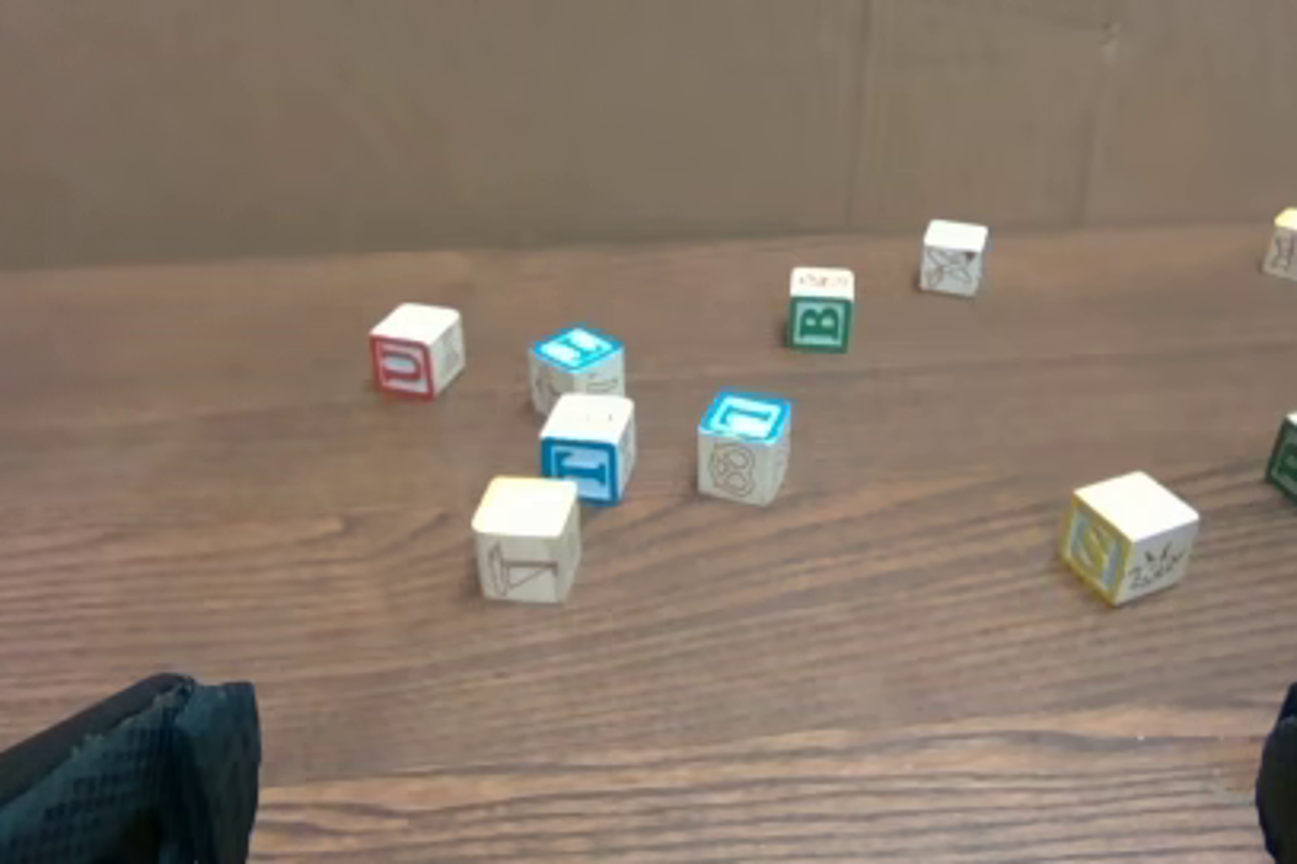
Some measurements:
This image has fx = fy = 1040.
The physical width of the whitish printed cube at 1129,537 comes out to 0.04 m.
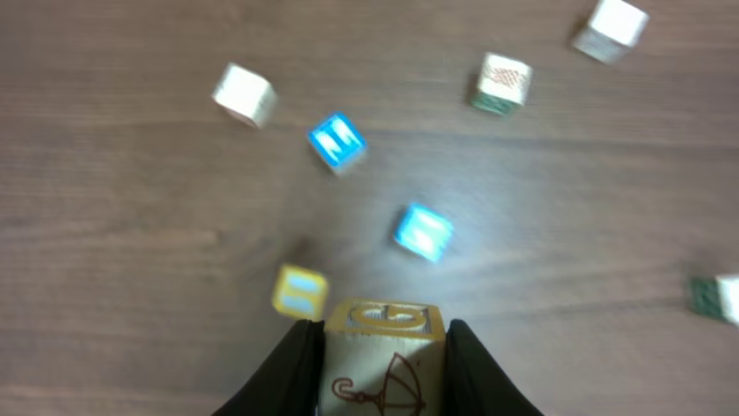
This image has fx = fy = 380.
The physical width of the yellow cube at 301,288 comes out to 0.04 m.
